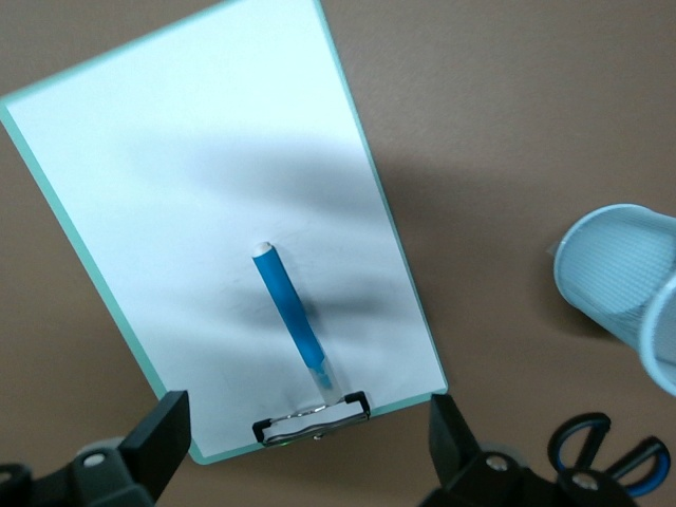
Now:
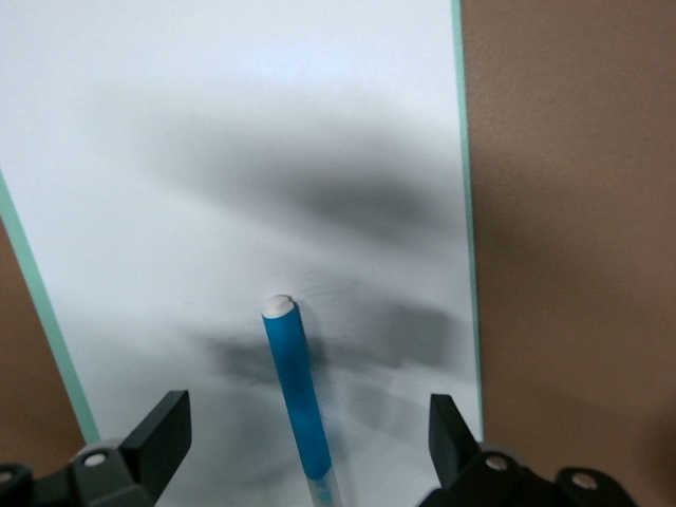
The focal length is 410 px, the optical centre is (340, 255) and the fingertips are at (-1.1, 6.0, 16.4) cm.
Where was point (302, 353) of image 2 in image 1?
[285, 279]
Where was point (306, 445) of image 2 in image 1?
[303, 344]
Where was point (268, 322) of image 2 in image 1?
[257, 260]
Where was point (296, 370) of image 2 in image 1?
[283, 291]
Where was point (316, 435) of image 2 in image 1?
[307, 334]
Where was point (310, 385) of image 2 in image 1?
[295, 299]
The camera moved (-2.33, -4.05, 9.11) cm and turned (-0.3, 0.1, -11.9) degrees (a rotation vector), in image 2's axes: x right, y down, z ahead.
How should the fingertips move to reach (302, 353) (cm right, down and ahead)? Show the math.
In image 1: (285, 279)
Lens distortion: small
With the camera's turn undone = (285, 279) rotated by (0.3, -0.1, 11.9) degrees = (281, 265)
Parallax in y = 265 - 353 = -88 px
Pixels from centre = 265 - 255 = 10 px
Depth = (focal length * move down - pixels from centre * move ahead) / parallax = (410 * (-4.05) - 10 * 9.11) / (-88) = (-1660.5 - 91.1) / (-88) = -1751.6 / (-88) = 19.9 cm
Right of the camera = (x - centre x) * depth / focal length = (302 - 340) * 19.9 / 410 = -1.8 cm
Down from the camera = (y - centre y) * depth / focal length = (353 - 255) * 19.9 / 410 = 4.8 cm
Offset = (right, down, depth) - fingertips = (-1.8, 4.8, 19.9) - (-1.1, 6.0, 16.4) = (-0.7, -1.2, 3.5) cm
Would closing now pinch that exact spot? no
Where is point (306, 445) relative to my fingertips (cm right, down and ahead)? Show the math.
In image 1: (303, 344)
Lens distortion: small
With the camera's turn undone = (303, 344) rotated by (0.3, -0.1, 11.9) degrees = (285, 332)
Parallax in y = 332 - 445 = -113 px
Pixels from centre = 332 - 255 = 77 px
Depth = (focal length * move down - pixels from centre * move ahead) / parallax = (410 * (-4.05) - 77 * 9.11) / (-113) = (-1660.5 - 701.47) / (-113) = -2361.97 / (-113) = 20.9 cm
Right of the camera = (x - centre x) * depth / focal length = (306 - 340) * 20.9 / 410 = -1.7 cm
Down from the camera = (y - centre y) * depth / focal length = (445 - 255) * 20.9 / 410 = 9.7 cm
Offset = (right, down, depth) - fingertips = (-1.7, 9.7, 20.9) - (-1.1, 6.0, 16.4) = (-0.6, 3.7, 4.5) cm
Would closing now pinch that exact spot? no
